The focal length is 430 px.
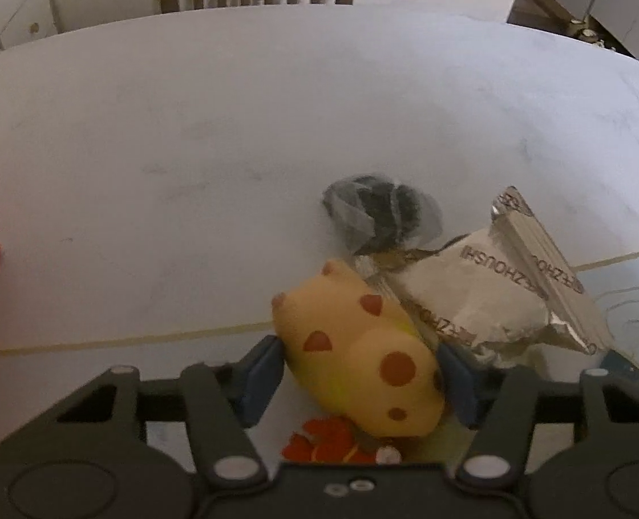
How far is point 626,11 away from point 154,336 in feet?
8.418

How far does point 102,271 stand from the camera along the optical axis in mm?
203

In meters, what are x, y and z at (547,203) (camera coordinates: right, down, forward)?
(0.149, -0.036, 0.249)

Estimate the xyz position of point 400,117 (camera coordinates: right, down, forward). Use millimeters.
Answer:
(54, -97, 275)

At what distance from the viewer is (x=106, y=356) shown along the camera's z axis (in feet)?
0.596

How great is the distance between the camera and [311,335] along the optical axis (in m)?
0.146

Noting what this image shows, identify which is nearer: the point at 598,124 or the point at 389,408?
the point at 389,408

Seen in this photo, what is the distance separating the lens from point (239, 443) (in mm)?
69

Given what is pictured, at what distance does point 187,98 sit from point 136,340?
0.558ft

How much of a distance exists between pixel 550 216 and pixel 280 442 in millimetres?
209

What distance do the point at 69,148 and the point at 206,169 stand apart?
0.105 m

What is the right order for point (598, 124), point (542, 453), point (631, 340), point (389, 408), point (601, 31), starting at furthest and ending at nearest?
point (601, 31), point (598, 124), point (631, 340), point (542, 453), point (389, 408)

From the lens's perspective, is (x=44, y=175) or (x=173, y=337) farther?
(x=44, y=175)

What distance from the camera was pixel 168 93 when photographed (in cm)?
27.2

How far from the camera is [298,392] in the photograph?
0.592 feet

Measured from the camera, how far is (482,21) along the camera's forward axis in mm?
366

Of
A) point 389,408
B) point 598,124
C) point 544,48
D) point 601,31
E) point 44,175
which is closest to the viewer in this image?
point 389,408

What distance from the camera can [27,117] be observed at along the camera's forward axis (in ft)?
0.845

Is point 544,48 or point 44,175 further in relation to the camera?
point 544,48

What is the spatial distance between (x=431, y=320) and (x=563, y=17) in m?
2.736

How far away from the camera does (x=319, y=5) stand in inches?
13.60

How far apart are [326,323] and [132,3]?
105.4cm

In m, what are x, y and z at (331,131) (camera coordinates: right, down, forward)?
(0.007, -0.081, 0.262)
